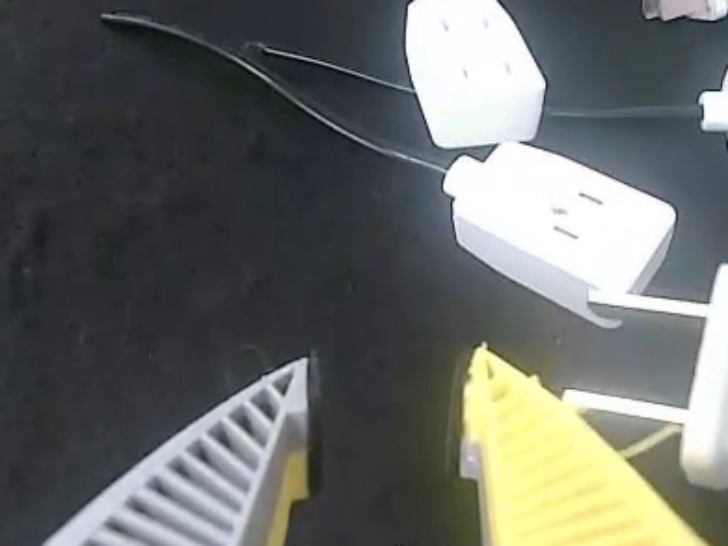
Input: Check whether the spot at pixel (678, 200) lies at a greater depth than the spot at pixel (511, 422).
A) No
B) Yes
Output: B
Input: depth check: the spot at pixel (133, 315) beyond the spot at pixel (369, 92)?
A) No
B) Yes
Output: A
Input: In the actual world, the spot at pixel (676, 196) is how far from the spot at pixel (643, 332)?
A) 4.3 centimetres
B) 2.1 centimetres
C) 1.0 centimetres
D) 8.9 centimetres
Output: A
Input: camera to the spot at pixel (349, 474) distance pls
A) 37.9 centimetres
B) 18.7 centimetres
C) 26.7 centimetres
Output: B
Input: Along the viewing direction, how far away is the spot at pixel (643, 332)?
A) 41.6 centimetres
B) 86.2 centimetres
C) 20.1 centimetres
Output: C
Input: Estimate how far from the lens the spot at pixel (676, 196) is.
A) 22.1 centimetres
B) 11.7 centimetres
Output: A
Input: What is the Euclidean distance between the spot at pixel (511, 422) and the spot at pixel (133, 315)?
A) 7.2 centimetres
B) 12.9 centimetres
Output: B
